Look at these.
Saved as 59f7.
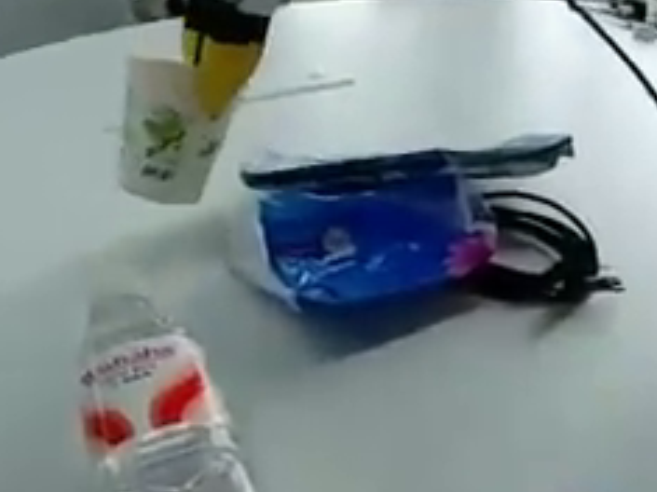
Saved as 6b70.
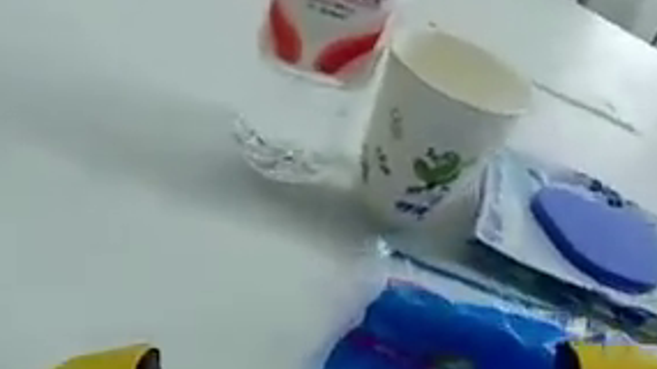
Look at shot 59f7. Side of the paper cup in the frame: left.
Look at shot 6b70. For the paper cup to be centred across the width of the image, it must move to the left.
